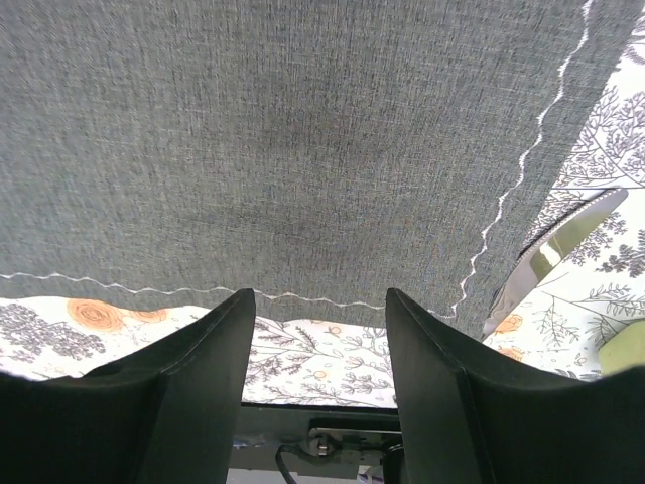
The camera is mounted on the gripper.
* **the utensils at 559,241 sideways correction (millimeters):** right 136
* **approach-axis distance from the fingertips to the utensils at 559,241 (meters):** 0.07
